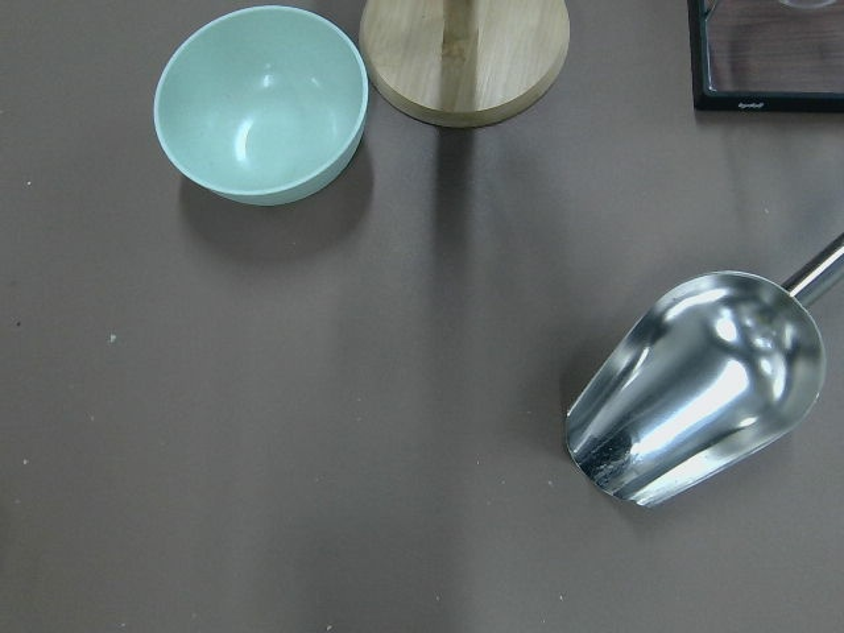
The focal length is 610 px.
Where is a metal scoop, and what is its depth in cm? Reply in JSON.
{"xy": [716, 372], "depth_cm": 35.3}
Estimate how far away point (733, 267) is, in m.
0.390
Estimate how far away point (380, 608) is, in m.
0.352
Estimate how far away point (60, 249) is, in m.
0.422
